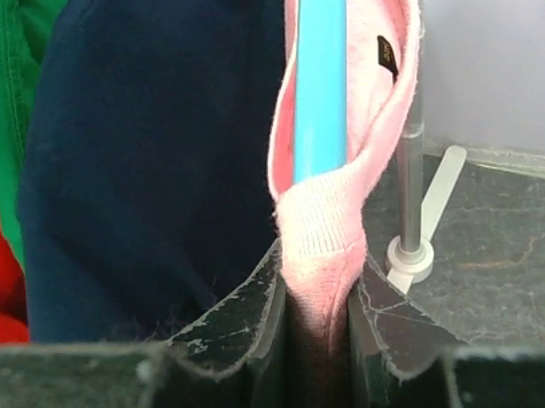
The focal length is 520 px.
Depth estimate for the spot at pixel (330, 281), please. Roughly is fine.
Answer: 11 cm
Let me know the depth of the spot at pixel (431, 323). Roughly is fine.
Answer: 9 cm
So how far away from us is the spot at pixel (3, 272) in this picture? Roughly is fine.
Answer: 38 cm
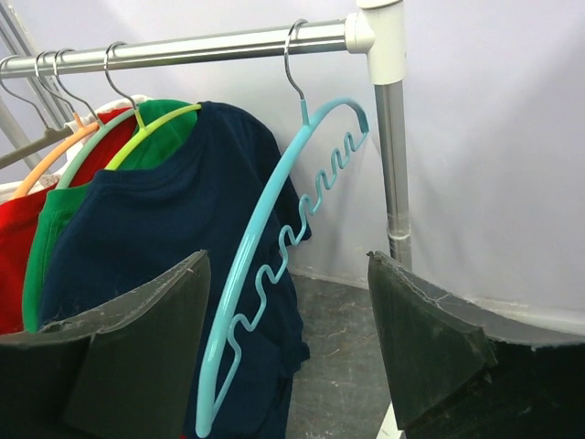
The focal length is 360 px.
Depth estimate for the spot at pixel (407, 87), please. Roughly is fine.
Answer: 47 cm
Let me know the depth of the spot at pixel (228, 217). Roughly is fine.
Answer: 48 cm
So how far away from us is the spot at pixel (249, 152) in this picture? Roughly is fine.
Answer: 51 cm
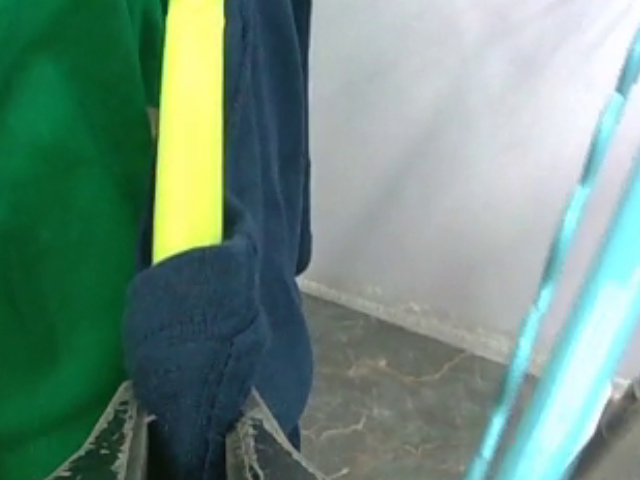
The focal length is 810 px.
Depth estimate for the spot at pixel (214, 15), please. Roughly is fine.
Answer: 16 cm
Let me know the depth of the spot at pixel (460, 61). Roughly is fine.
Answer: 53 cm
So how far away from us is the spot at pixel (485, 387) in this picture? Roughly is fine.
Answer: 68 cm
